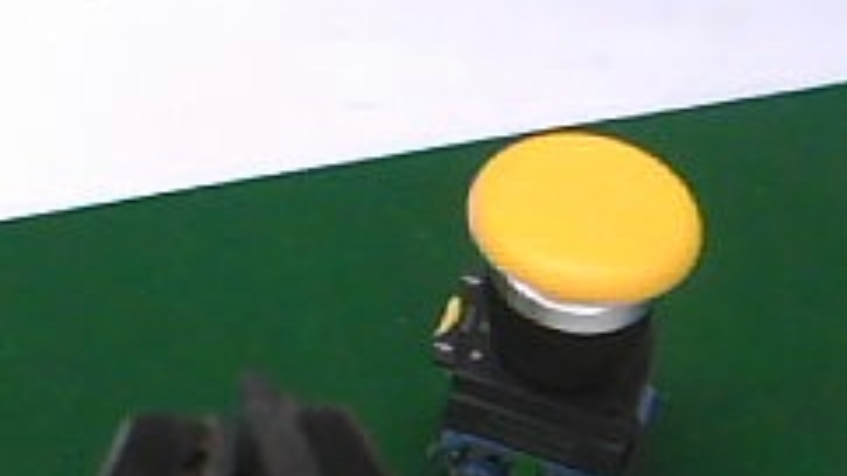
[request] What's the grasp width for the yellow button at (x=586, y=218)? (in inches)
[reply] 1.5 in
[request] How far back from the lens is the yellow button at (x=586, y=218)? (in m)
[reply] 0.281 m
